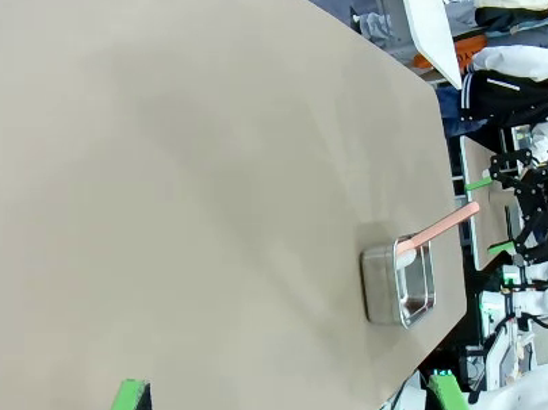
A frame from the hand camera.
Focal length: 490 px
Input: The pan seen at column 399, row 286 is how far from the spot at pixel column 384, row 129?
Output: 31.2 centimetres
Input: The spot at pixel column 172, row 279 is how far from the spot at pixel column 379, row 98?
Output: 58.8 centimetres
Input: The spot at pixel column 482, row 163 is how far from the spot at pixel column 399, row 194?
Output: 165.8 centimetres
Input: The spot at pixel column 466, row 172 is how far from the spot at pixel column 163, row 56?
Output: 187.3 centimetres
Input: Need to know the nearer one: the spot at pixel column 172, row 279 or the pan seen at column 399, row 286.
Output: The spot at pixel column 172, row 279
